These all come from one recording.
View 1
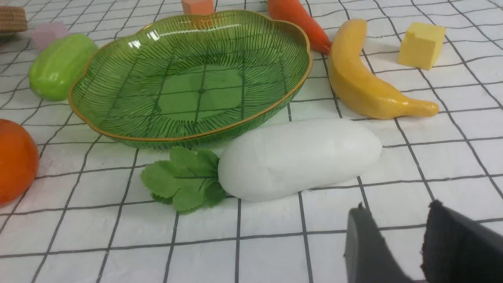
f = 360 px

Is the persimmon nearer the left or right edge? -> left
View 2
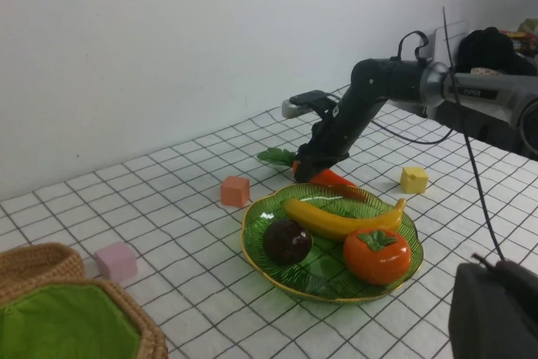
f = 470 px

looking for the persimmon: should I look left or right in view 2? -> right
